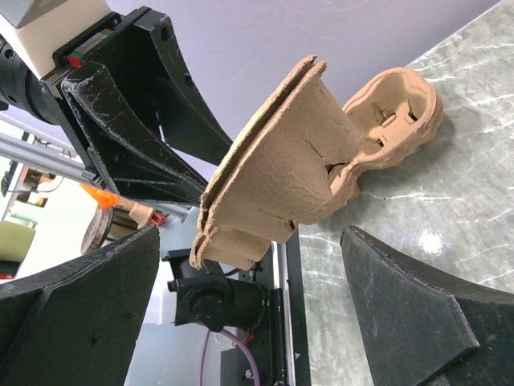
the brown pulp cup carrier sideways correction:
Right by 0.8 in.
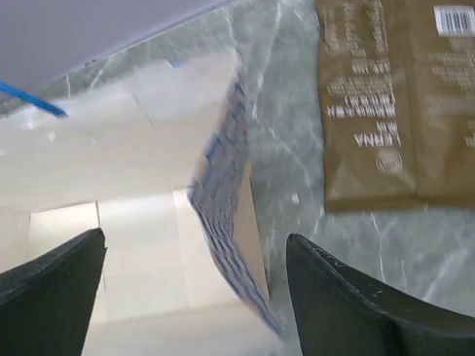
the cardboard carrier sideways correction:
Left by 1.9 in.
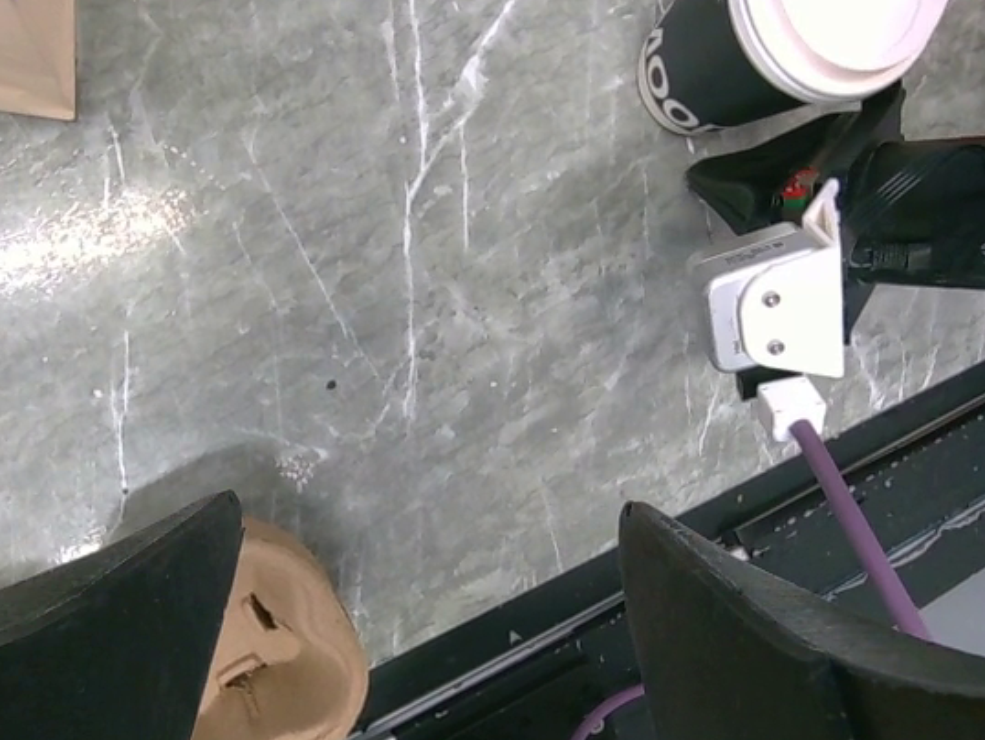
the top white lid sideways correction:
Right by 6.2 in.
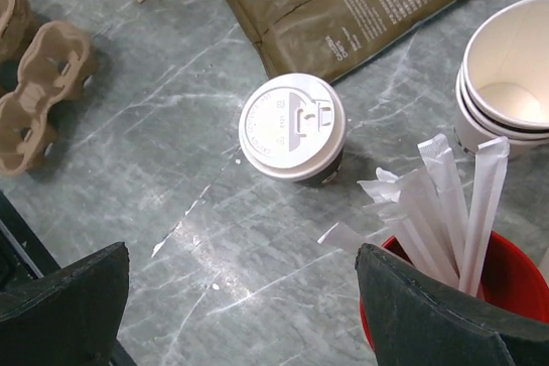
the white lid near (293, 119) sideways correction:
Right by 1.3 in.
